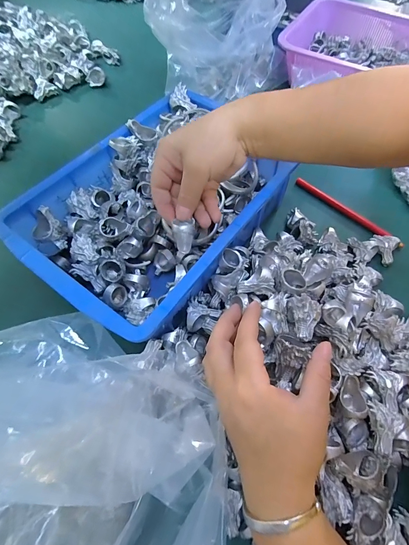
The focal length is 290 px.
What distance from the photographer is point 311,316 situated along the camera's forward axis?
0.25 m

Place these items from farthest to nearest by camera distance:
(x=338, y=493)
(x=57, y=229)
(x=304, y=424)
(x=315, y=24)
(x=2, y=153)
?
1. (x=315, y=24)
2. (x=2, y=153)
3. (x=57, y=229)
4. (x=338, y=493)
5. (x=304, y=424)

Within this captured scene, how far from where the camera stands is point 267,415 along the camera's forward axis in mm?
194

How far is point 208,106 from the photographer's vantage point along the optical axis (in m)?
0.39

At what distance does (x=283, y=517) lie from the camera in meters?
0.18

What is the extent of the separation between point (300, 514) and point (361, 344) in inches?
6.19

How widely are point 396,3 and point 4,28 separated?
871 mm

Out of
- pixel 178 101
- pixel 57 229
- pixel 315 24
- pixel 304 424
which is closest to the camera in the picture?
pixel 304 424

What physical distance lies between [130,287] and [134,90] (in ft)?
1.35

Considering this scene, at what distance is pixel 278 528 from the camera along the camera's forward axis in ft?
0.60

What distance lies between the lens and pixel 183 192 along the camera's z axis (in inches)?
11.10

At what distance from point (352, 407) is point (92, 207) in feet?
1.14

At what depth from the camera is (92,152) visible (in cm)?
36.2

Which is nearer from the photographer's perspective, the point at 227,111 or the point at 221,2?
the point at 227,111

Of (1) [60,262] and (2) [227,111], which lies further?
(1) [60,262]

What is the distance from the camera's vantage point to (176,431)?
24.8cm

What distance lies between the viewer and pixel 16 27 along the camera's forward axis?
58.1 centimetres

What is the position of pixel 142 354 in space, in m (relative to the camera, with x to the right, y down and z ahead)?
(-0.055, 0.076, 0.286)

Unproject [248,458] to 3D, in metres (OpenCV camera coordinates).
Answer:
(0.032, 0.126, 0.202)

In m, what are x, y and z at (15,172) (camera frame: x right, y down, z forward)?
(-0.272, -0.149, 0.458)

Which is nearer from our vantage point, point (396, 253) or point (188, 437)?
point (188, 437)

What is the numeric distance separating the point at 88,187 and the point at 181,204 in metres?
0.14

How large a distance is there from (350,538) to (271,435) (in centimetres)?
12.2
